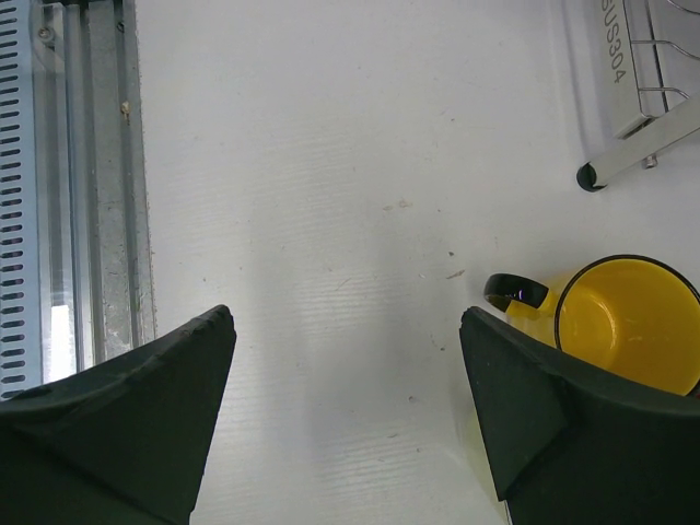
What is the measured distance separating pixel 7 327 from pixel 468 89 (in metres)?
0.414

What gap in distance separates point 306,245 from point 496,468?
0.782ft

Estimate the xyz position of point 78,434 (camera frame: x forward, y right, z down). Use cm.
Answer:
(6.5, -4.2, 2.6)

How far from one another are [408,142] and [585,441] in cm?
30.0

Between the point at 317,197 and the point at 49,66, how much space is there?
10.30 inches

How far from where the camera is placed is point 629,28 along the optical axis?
294 mm

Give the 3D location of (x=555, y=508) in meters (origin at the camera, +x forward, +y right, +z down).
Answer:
(0.084, 0.040, 0.048)

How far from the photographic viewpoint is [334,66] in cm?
35.4

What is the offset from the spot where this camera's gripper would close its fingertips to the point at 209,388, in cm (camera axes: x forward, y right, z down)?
(-2.6, -4.0, 1.8)

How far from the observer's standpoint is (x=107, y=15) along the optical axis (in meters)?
0.369

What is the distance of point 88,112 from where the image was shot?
1.166 feet

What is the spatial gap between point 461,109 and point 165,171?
0.245 m

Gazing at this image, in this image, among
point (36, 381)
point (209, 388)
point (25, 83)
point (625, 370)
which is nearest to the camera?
point (209, 388)

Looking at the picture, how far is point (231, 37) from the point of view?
1.181ft

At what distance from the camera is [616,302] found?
0.985ft

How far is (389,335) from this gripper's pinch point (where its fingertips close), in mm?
177

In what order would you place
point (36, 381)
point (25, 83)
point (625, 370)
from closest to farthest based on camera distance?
point (625, 370), point (36, 381), point (25, 83)

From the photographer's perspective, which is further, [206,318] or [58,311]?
[58,311]

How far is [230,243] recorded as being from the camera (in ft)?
1.091

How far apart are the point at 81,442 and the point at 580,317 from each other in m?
0.327

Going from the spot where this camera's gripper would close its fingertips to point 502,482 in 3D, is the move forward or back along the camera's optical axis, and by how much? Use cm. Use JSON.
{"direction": "back", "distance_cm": 3.9}

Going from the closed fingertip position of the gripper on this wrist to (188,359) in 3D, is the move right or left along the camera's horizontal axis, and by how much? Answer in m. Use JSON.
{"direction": "left", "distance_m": 0.040}

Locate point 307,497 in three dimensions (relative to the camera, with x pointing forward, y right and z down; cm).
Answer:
(30.4, -3.1, 16.6)

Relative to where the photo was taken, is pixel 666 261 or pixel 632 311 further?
pixel 666 261

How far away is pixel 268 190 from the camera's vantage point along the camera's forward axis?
33.8cm

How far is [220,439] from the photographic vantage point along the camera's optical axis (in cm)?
31.1

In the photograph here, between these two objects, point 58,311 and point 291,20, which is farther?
point 291,20
